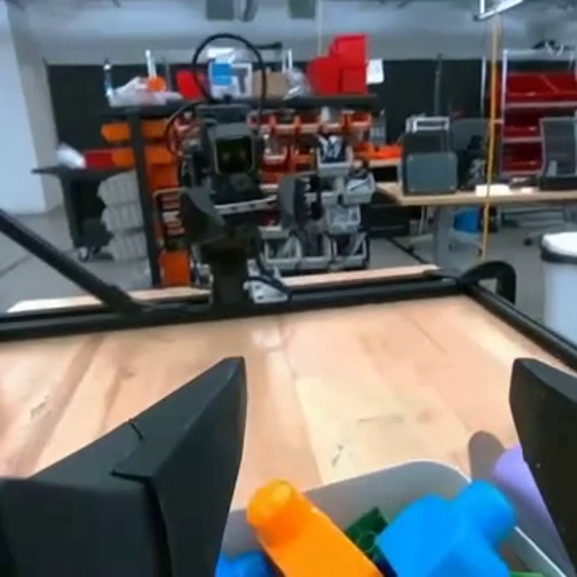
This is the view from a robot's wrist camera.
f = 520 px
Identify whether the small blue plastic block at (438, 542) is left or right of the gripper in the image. right
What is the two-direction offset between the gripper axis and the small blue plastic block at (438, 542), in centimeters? right 3.3 cm / down 11.7 cm
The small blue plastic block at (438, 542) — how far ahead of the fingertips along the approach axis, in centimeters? 6.8 cm
